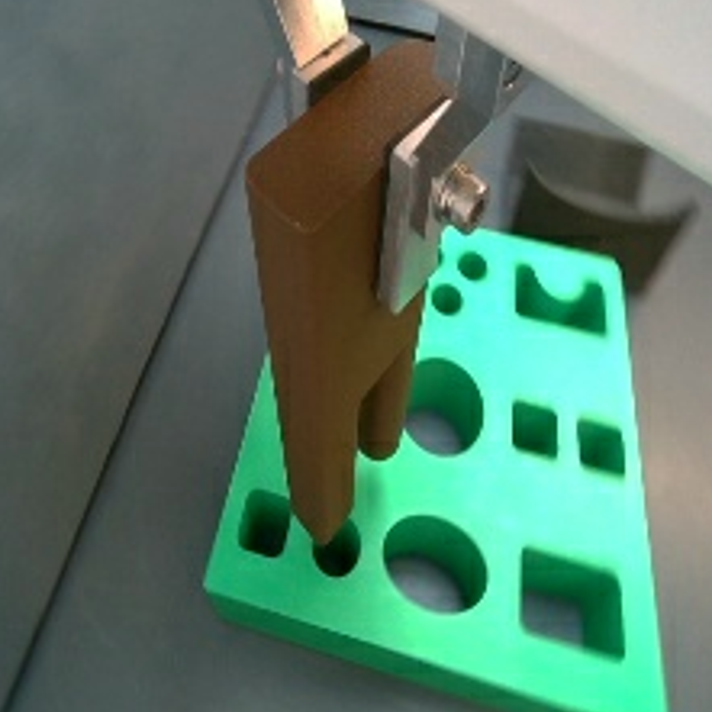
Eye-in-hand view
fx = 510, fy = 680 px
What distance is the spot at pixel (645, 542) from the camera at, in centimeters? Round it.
about 28 cm
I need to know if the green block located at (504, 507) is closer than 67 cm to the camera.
yep
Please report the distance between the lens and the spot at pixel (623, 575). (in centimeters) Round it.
about 28 cm
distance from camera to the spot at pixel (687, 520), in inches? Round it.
about 14 in
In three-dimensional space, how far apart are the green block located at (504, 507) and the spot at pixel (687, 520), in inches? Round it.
about 6 in
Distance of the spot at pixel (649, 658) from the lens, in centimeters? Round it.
about 26 cm
